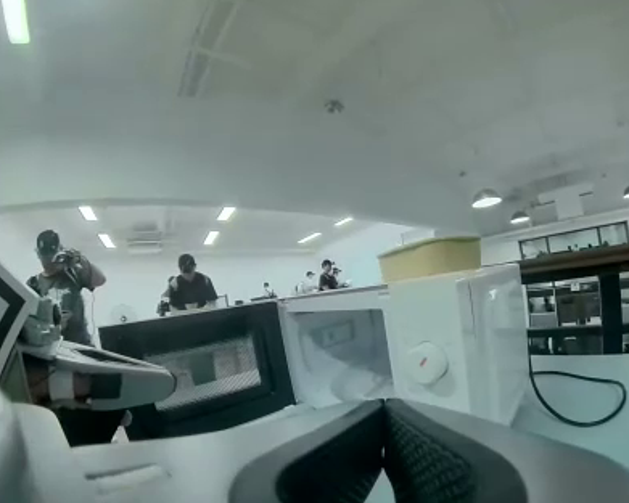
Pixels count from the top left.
(1) How far off is point (579,229) from whoever took this picture (metres)? A rough figure will do. Answer in JSON.
Solution: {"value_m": 3.2}
(2) distance camera point (491,140)
(Unit: metres) A rough figure will do. Answer in JSON.
Solution: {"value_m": 3.1}
(3) Report the depth difference of point (311,204) with respect to point (454,267). (Unit: metres) A rough figure will do. Answer in JSON.
Solution: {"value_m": 3.2}
(4) Say the depth of point (182,126). (Unit: metres) A rough figure will do. Answer in JSON.
Solution: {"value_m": 2.8}
(5) What's the camera depth reading for point (254,79) (metres)? A rough figure will do. Answer in JSON.
Solution: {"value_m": 2.7}
